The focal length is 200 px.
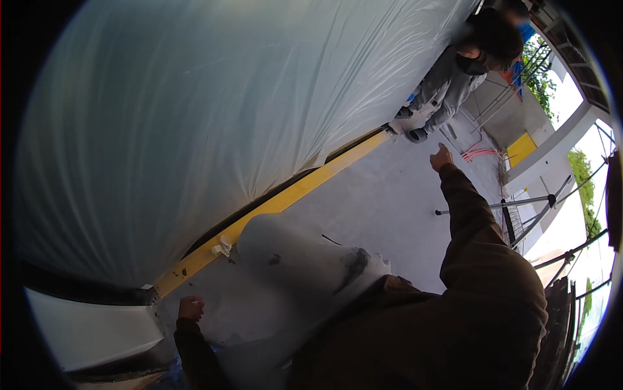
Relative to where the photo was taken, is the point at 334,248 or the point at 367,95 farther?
the point at 367,95

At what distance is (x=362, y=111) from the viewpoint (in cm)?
78.2

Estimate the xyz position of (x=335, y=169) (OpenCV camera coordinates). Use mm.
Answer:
(94, -167, 1037)

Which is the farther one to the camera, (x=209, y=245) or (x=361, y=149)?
(x=361, y=149)

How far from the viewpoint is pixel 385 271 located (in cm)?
40.3

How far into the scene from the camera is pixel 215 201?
0.53 m

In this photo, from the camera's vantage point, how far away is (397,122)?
1.44 metres

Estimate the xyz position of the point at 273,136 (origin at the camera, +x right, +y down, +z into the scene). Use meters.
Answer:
(-0.115, -0.169, 0.491)

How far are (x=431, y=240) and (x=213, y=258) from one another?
3.675 ft

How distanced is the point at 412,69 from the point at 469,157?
198.4 centimetres

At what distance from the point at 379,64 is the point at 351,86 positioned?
5.15 inches

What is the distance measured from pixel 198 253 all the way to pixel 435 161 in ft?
2.81

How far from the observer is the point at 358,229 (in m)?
0.90

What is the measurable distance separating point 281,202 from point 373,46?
689 millimetres

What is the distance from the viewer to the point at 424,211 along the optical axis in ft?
3.59

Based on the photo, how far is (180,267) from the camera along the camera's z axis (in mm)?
588

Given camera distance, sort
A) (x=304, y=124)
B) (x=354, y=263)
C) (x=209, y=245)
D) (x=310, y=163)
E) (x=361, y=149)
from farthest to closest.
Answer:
(x=361, y=149)
(x=310, y=163)
(x=209, y=245)
(x=304, y=124)
(x=354, y=263)

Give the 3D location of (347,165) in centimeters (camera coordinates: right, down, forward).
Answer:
(16.3, -19.5, 106.8)

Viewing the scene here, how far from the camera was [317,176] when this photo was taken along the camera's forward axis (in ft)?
3.21

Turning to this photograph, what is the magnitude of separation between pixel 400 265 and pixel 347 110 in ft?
2.43

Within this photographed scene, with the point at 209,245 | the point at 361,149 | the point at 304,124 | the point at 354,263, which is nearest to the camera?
the point at 354,263

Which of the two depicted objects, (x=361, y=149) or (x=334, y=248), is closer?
(x=334, y=248)

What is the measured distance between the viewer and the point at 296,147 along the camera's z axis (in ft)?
2.13
